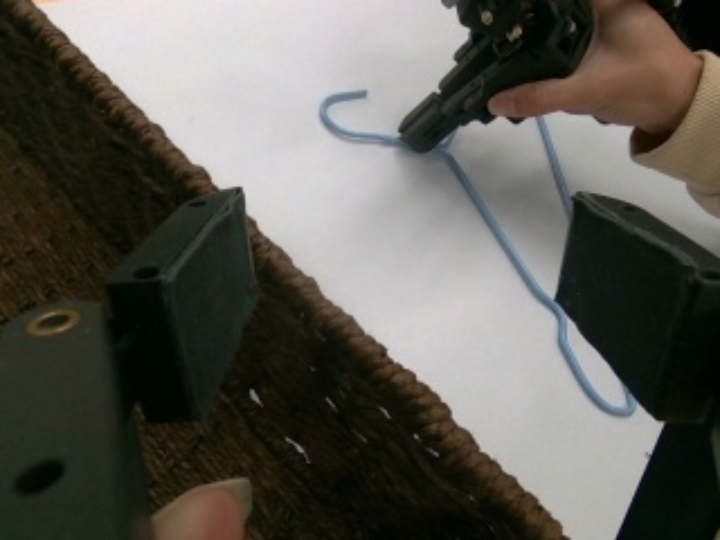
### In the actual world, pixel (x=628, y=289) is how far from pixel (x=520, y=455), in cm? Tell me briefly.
The straight-line distance between pixel (x=628, y=289) and pixel (x=520, y=455) is 19.3 centimeters.

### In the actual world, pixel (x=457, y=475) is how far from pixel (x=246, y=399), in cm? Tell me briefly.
The straight-line distance between pixel (x=457, y=475) and pixel (x=246, y=399) is 12.8 centimeters.

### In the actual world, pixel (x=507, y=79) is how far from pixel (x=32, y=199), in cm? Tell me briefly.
The straight-line distance between pixel (x=507, y=79) and pixel (x=32, y=199) is 27.1 centimeters.

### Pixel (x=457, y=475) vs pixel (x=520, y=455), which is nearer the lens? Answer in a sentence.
Weighing pixel (x=457, y=475) against pixel (x=520, y=455) for camera distance, the nearer is pixel (x=457, y=475).

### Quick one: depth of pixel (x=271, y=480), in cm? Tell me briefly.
The picture puts pixel (x=271, y=480) at a depth of 21.3 centimeters.

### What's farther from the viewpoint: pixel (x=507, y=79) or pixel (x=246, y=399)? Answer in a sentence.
Of pixel (x=507, y=79) and pixel (x=246, y=399), the more remote from the camera is pixel (x=507, y=79).

